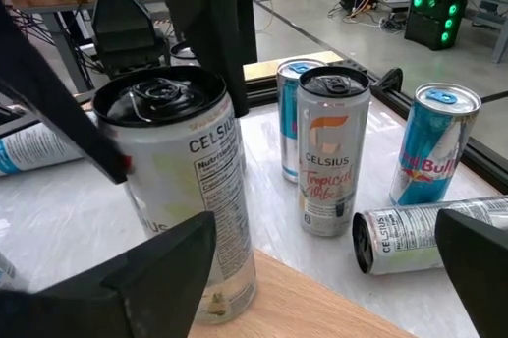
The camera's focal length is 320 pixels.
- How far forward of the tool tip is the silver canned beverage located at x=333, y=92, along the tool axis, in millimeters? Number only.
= 145
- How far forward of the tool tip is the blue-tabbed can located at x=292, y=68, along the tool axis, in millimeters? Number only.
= 242
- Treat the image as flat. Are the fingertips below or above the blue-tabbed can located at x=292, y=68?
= below
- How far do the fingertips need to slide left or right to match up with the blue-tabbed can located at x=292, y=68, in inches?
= 0.5 to the left
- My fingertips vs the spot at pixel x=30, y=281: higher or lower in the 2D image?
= higher
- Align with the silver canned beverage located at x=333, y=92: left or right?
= right
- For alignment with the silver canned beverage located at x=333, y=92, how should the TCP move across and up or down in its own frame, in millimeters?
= 18 to the right and 30 up
